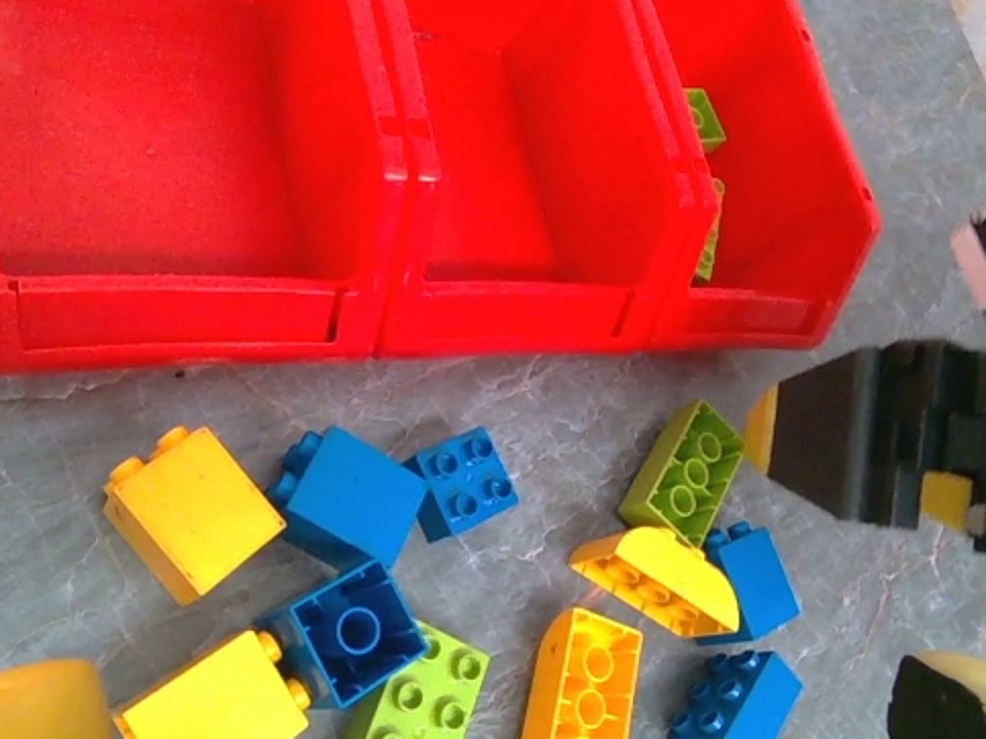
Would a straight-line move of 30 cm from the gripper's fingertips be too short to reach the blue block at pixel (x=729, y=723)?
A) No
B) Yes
A
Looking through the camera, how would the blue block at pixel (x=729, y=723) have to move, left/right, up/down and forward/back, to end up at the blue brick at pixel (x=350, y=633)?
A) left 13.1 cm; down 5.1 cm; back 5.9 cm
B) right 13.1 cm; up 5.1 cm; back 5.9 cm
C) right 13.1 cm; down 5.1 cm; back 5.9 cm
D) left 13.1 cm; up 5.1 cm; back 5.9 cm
D
